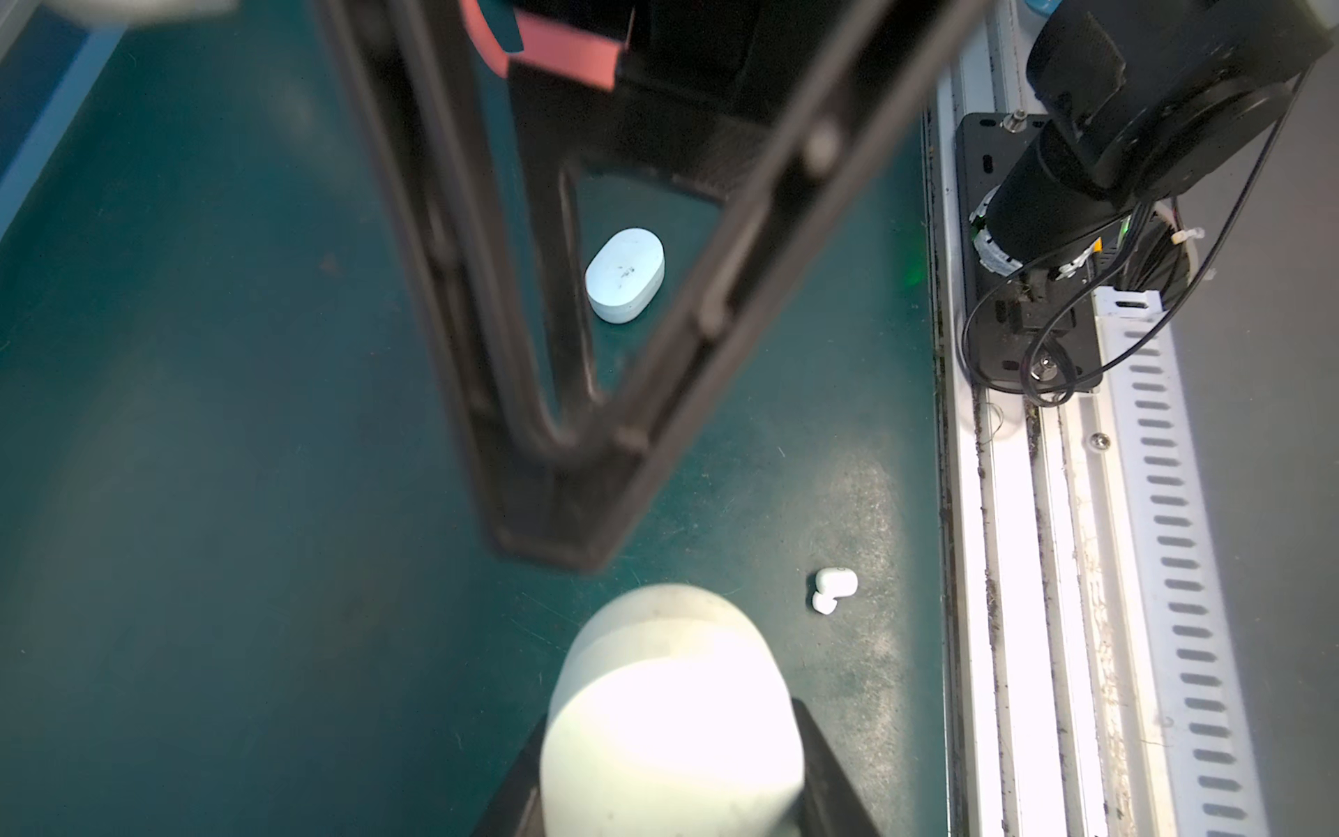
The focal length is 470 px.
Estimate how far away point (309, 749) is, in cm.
25.2
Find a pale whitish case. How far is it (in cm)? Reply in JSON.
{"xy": [627, 274], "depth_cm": 29.7}
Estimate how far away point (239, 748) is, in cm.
25.4
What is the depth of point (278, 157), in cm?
37.4
